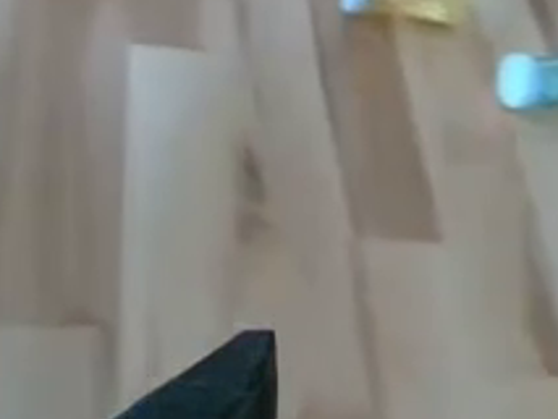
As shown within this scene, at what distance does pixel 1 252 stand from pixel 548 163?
245mm

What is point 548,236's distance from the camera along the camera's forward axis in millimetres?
369

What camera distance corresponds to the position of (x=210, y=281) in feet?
1.063

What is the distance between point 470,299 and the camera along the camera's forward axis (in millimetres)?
341

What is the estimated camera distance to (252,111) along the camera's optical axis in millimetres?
380

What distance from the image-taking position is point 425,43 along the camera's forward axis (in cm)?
43.2

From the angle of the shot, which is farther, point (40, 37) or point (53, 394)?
point (40, 37)

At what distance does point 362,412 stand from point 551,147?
178 millimetres

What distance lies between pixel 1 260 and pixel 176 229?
64 mm

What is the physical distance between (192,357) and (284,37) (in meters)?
0.176

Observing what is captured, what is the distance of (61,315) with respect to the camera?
0.304 meters

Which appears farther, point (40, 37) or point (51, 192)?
point (40, 37)

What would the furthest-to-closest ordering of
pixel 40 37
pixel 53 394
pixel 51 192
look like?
pixel 40 37
pixel 51 192
pixel 53 394

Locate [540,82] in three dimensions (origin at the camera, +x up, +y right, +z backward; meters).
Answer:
(0.062, 0.128, -0.405)

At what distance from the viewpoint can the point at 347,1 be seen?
430 millimetres

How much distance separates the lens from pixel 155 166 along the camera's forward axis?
0.352 m

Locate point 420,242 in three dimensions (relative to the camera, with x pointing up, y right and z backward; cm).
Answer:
(-1.4, 6.0, -35.4)

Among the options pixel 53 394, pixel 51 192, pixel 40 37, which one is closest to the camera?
pixel 53 394

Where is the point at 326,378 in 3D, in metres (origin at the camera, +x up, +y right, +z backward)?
(-0.062, 0.018, -0.308)

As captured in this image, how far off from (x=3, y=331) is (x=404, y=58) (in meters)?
0.231

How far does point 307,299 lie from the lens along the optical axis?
32.7 centimetres

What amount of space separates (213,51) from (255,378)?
0.321 m
